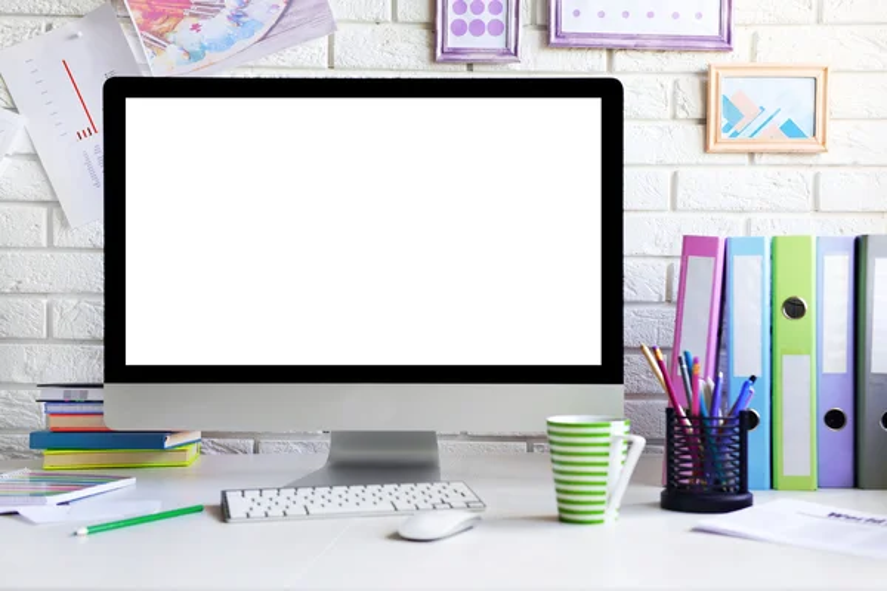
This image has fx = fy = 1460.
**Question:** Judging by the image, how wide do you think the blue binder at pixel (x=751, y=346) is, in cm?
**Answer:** roughly 5.1 cm

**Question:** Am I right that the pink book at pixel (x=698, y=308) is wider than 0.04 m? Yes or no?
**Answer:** yes

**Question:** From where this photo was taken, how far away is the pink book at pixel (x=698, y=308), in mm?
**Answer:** I'd estimate 1828 mm.

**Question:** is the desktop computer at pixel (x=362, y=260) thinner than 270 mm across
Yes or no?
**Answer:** no

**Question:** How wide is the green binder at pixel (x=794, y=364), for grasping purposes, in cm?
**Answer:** Around 5.1 cm, I'd say.

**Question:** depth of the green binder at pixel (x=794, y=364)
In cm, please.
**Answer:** Maybe 180.2 cm.

